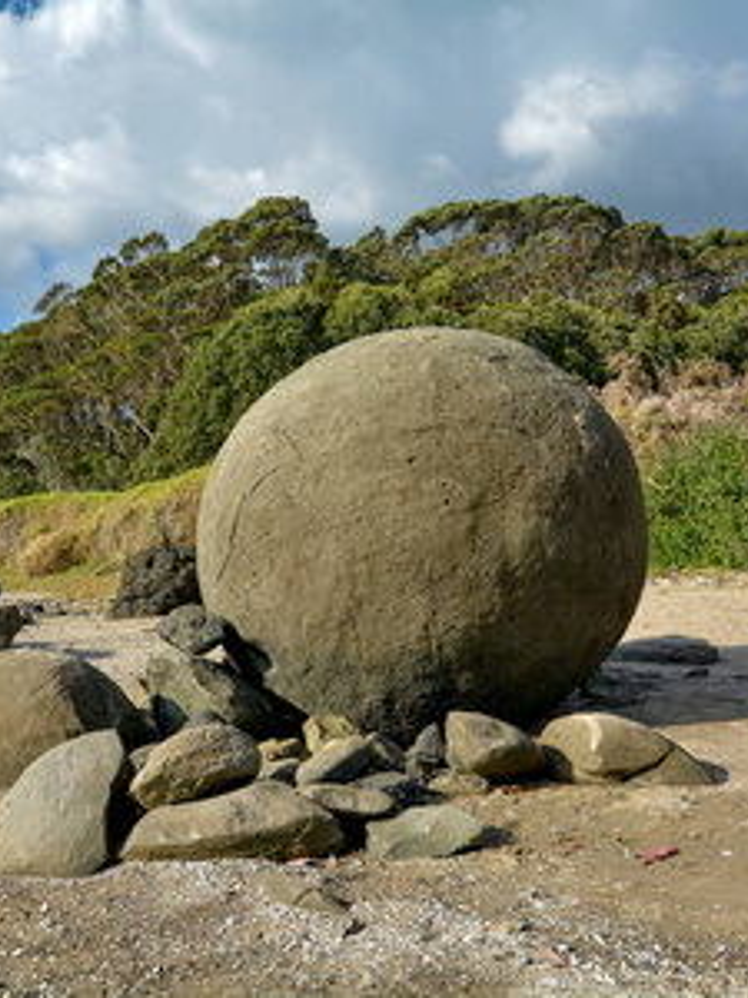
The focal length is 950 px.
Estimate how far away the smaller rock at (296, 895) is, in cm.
378.9
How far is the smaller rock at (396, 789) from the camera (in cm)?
490.6
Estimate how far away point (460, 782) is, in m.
5.113
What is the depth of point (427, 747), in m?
5.457
